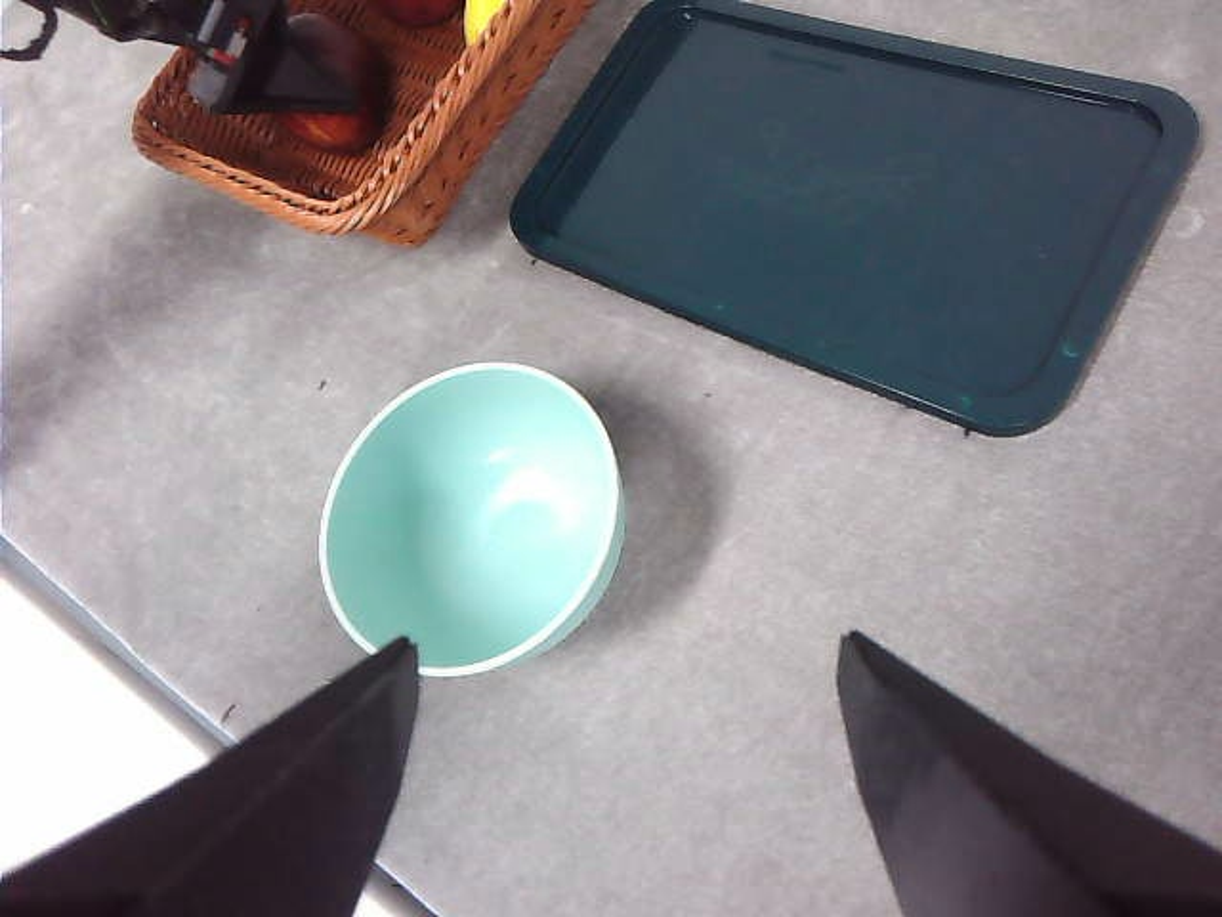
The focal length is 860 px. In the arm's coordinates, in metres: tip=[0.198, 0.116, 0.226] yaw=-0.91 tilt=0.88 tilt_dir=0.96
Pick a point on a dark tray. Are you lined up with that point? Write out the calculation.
Dark tray: pixel (860, 213)
Going straight down, the gripper lands at: (821, 794)
Gap right in the picture ≈ 0.039 m
Gap up in the picture ≈ 0.231 m
Picture right, in the arm's axes = (cos(yaw), sin(yaw)) = (cos(-0.91), sin(-0.91)) = (0.614, -0.790)
Picture up, in the arm's axes = (-sin(yaw), cos(yaw)) = (0.790, 0.614)
Move = gap right × picture right + gap up × picture up = 0.039 × (0.614, -0.790) + 0.231 × (0.790, 0.614) = (0.206, 0.111) m
Target = tip + move = (0.198, 0.116) + (0.206, 0.111) = (0.404, 0.227) m
Distance to move = √(0.206² + 0.111²) = 0.234 m
Lined up (within 0.02 m)? 0.234 ≥ 0.02, so no
